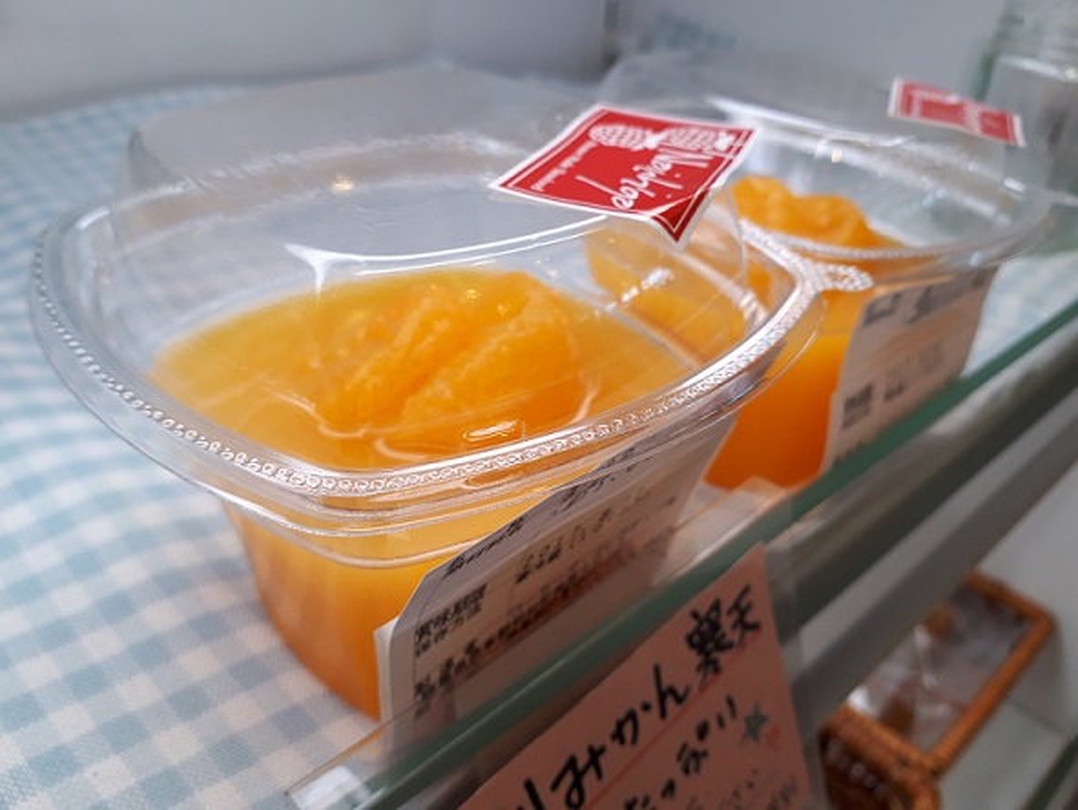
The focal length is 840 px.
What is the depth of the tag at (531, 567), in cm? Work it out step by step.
Endpoints: (377, 674), (732, 417)
Real size: about 7.0 cm
Apparent size = sqrt((732 - 377)^2 + (674 - 417)^2) = 438 px
Distance = focal length * real size / apparent size = 840 * 7.0 / 438 = 13.4 cm
